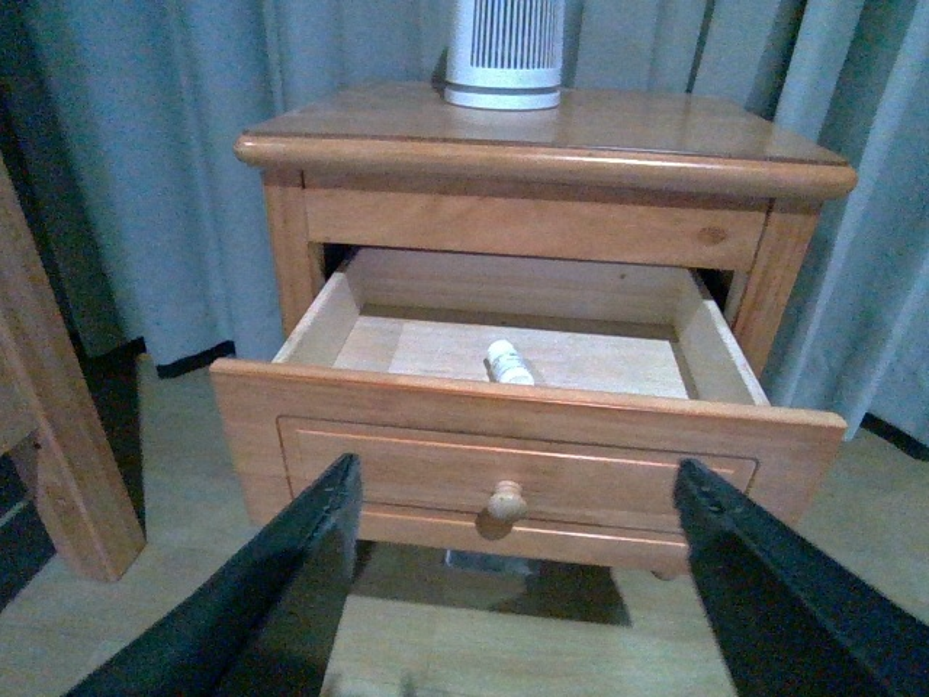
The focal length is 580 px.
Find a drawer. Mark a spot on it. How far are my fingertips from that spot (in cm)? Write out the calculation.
Where the fingertips would meet: at (514, 479), depth ≈ 10.2 cm
Drawer: at (591, 456), depth ≈ 35.4 cm
Ahead = object depth - fingertip depth = 35.4 - 10.2 = 25.2 cm
Right of the fingertips ≈ 6.9 cm
Down from the fingertips ≈ 4.0 cm
Distance = √(ahead² + right² + down²) = √(25.2² + 6.9² + 4.0²) = 26.4 cm
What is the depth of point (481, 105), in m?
0.608
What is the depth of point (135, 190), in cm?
82.3
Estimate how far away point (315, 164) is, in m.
0.461
